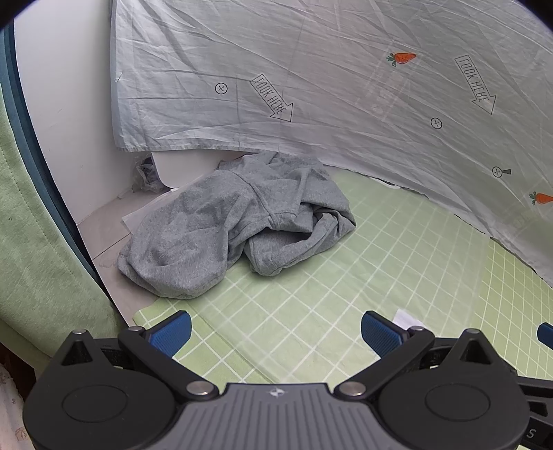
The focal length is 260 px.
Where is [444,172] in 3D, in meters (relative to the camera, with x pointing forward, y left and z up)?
(0.517, -0.418, 0.198)

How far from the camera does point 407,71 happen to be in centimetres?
42.5

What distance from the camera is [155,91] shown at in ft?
1.31

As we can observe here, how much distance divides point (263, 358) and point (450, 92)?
0.64m

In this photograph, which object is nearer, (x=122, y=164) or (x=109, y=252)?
(x=109, y=252)

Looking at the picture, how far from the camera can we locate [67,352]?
0.06 metres

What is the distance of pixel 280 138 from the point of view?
60.5 centimetres

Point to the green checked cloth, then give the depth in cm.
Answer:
(345, 277), 40.4 cm

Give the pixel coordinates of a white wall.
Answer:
(69, 104)

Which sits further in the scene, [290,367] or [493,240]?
[493,240]

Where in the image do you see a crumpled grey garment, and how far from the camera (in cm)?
[227,225], 39.2 cm

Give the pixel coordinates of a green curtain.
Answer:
(35,243)

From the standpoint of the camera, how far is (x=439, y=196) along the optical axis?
21.61 inches

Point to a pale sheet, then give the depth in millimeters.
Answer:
(345, 86), 504 millimeters

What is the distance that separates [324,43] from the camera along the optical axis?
0.45 metres

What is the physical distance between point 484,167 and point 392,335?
1.970 feet

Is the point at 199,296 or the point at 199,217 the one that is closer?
the point at 199,296

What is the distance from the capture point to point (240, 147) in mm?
585

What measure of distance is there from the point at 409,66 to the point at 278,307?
0.59 meters

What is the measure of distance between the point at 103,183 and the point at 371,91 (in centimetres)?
67.1

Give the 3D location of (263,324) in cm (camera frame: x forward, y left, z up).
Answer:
(34.7, 1.8, -9.9)

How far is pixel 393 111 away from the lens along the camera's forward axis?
1.644 ft
